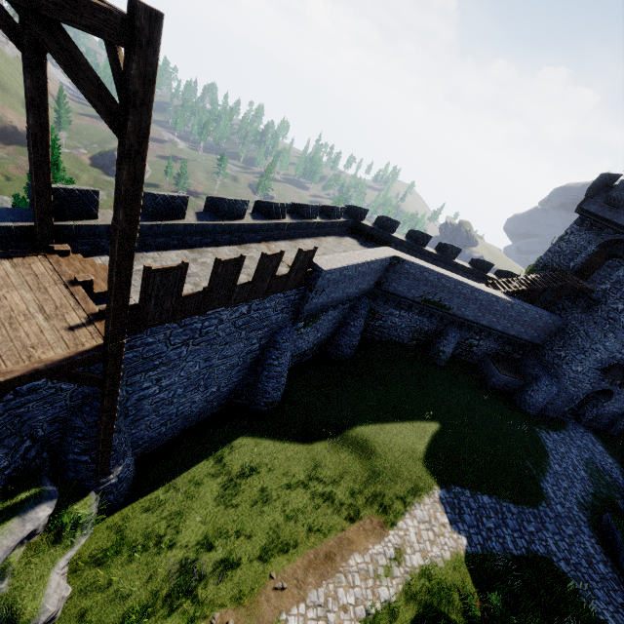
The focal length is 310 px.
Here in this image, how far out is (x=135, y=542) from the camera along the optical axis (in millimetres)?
10312

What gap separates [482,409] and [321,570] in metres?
16.9

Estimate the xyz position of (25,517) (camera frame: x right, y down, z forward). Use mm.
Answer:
(-7223, 5180, 7875)

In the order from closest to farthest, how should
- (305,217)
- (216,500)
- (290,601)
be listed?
(290,601) < (216,500) < (305,217)

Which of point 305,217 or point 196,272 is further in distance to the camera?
point 305,217

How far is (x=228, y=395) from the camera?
16500 mm

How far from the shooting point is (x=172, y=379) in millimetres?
11641

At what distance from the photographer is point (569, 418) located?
27.5 m

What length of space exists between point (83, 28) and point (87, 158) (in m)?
94.3

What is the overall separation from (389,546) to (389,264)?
589 inches

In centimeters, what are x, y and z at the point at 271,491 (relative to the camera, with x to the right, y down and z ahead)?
(-177, 786, 1362)

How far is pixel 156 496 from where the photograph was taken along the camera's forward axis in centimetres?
1169

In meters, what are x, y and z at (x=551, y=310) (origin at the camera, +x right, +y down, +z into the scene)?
(20.40, -0.12, 26.59)

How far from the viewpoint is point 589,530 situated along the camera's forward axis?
1734 cm

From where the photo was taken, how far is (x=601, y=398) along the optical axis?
26953mm

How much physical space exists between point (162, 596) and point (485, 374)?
26.0m

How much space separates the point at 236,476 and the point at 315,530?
4.02m

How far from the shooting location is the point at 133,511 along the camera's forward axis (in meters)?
11.2

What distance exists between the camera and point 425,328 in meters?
24.8

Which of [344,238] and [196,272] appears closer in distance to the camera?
[196,272]

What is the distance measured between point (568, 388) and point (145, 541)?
1181 inches

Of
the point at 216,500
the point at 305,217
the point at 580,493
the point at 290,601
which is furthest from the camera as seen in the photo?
the point at 580,493

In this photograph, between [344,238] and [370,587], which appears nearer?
[370,587]
